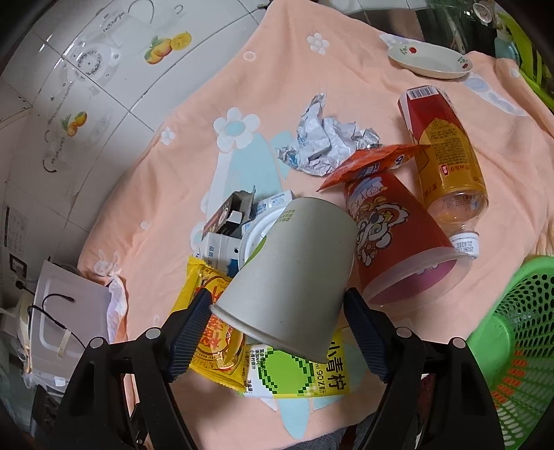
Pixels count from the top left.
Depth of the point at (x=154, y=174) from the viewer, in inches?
About 15.4 inches.

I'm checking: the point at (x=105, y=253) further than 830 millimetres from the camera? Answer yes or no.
No.

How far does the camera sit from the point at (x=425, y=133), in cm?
I'd say 13.7 centimetres.

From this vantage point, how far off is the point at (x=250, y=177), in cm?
About 34.0 centimetres.

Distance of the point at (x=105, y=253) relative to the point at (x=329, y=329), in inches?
That's roughly 23.2 inches.

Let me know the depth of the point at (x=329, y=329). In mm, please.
I'd estimate 96 millimetres.

